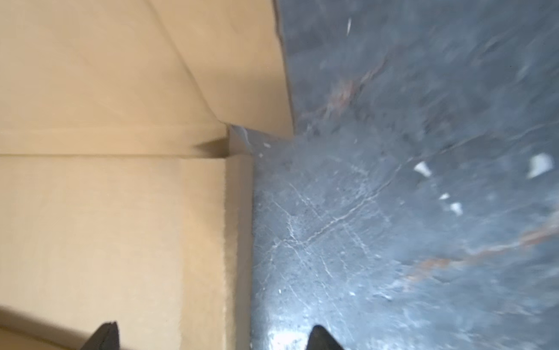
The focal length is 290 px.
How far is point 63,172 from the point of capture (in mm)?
212

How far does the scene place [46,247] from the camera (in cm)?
21.6

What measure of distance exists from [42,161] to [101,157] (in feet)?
0.22

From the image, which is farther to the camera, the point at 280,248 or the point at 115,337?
the point at 280,248

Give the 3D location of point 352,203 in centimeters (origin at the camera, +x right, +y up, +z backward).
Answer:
(4.0, -1.6, -18.4)

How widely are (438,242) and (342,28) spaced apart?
125 mm

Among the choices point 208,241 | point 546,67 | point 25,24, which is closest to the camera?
point 25,24

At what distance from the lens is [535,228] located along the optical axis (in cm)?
17.4

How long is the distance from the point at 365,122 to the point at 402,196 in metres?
0.04

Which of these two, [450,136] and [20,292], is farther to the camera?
[20,292]

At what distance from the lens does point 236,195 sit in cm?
14.6

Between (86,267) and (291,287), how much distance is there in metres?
0.17

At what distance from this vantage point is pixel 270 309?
7.55 inches

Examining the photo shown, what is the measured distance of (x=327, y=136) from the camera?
0.18 metres

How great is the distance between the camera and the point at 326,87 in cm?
18.5

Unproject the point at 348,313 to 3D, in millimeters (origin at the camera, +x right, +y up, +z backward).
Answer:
(38, -77, -186)

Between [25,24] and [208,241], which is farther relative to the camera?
[208,241]

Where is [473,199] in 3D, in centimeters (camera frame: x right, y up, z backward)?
(9.6, -1.2, -17.7)

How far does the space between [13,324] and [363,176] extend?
325 millimetres

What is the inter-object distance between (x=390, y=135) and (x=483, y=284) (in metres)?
0.08

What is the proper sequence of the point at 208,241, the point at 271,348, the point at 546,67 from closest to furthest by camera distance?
the point at 208,241 → the point at 546,67 → the point at 271,348

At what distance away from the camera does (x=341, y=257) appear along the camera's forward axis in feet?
0.61

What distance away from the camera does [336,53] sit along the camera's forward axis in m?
0.18
